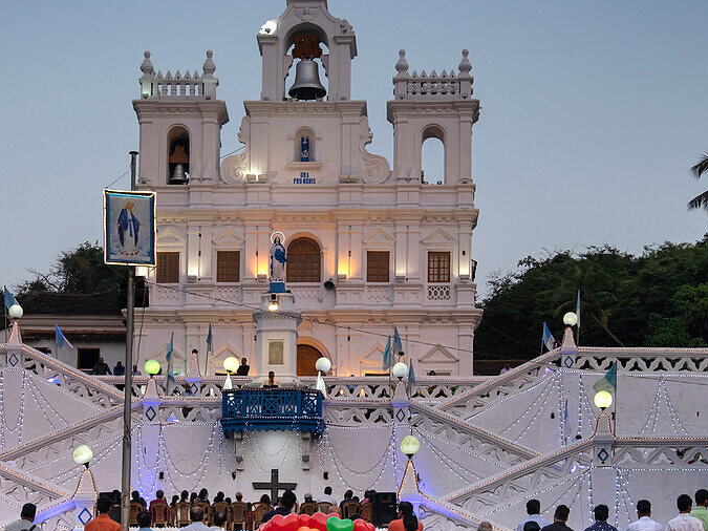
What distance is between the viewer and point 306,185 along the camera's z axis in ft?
140

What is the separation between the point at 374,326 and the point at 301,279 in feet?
8.54

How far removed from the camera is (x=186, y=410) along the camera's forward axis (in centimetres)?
3139

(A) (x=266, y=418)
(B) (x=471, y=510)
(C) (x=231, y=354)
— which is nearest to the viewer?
(B) (x=471, y=510)

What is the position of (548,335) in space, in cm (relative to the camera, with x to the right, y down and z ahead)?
(444, 160, 3398)

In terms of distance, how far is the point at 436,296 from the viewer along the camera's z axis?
138 ft

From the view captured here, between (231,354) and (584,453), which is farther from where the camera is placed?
(231,354)

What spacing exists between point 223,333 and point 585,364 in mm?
12505

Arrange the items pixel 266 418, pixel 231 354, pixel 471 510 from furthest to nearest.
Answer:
pixel 231 354 > pixel 266 418 > pixel 471 510

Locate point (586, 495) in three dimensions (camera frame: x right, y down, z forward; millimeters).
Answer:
(4193, 4147, 26725)

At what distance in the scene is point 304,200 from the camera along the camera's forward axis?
42706 mm

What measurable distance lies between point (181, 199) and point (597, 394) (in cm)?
1877

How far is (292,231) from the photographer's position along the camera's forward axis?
140ft

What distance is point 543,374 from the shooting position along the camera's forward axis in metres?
32.7

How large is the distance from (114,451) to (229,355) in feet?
39.1

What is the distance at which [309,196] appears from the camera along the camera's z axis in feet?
140

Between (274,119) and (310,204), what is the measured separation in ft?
8.96

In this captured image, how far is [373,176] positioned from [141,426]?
14.3 metres

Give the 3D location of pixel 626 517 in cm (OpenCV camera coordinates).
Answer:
(492, 455, 2680)

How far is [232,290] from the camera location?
42152 millimetres

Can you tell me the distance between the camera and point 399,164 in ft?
140

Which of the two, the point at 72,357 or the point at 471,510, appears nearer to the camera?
the point at 471,510

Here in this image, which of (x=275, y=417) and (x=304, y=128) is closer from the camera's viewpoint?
(x=275, y=417)
